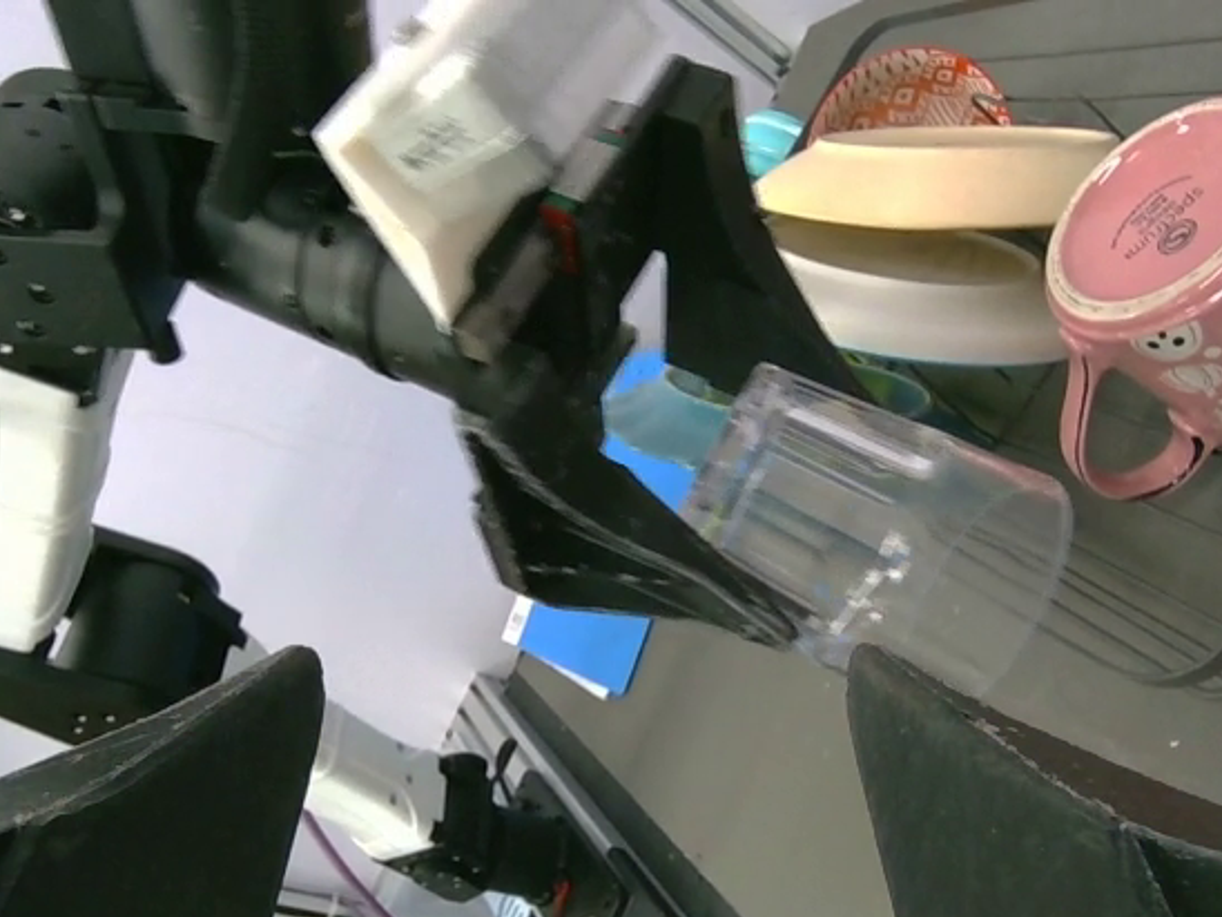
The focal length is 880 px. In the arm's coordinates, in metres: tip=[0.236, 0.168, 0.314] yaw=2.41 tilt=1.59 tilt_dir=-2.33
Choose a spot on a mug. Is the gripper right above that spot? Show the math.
Mug: pixel (1196, 257)
Spot straight below the gripper: right of the picture
Error right in the picture ≈ 0.100 m, ignoring height (the point only appears left of the landing spot because of the viewpoint)
Error up in the picture ≈ 0.155 m
Picture right, in the arm's axes = (cos(yaw), sin(yaw)) = (cos(2.41), sin(2.41)) = (-0.744, 0.668)
Picture up, in the arm's axes = (-sin(yaw), cos(yaw)) = (-0.668, -0.744)
Move = error right × picture right + error up × picture up = 0.100 × (-0.744, 0.668) + 0.155 × (-0.668, -0.744) = (-0.178, -0.049) m
Target = tip + move = (0.236, 0.168) + (-0.178, -0.049) = (0.058, 0.119) m
Length of the move = √((-0.178)² + (-0.049)²) = 0.185 m
Lined up (within 0.02 m)? 0.185 ≥ 0.02, so no
